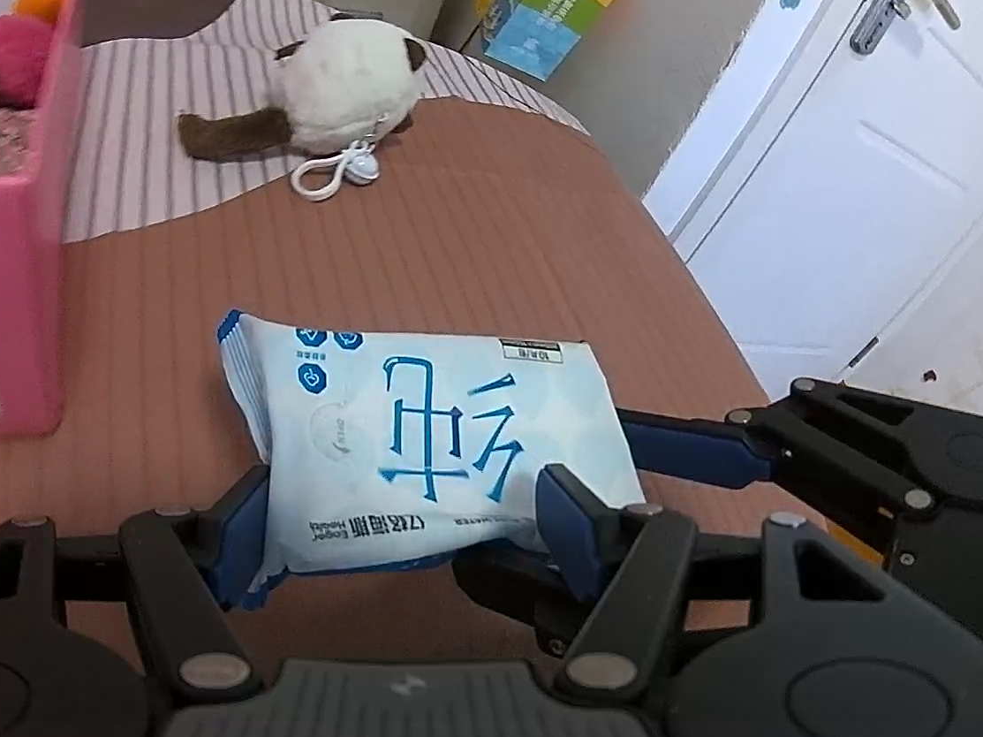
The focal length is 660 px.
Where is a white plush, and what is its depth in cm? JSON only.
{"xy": [344, 86], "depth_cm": 31.9}
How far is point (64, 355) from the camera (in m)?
0.224
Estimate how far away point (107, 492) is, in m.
0.197
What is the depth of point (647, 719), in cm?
5.2
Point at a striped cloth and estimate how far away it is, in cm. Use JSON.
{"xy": [133, 178], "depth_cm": 29.7}
